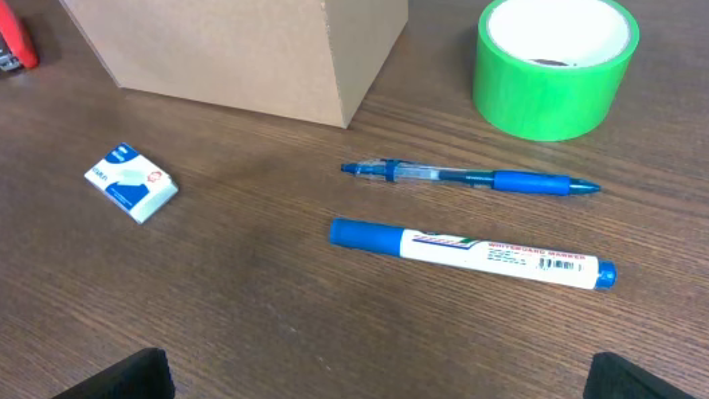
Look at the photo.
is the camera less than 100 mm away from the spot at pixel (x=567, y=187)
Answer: no
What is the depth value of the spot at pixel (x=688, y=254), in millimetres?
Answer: 205 mm
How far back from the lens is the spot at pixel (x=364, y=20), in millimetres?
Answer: 280 mm
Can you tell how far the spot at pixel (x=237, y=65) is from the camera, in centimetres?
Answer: 28.0 cm
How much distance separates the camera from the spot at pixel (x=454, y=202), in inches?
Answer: 9.6 in
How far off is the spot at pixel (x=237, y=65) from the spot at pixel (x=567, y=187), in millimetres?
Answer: 210 mm
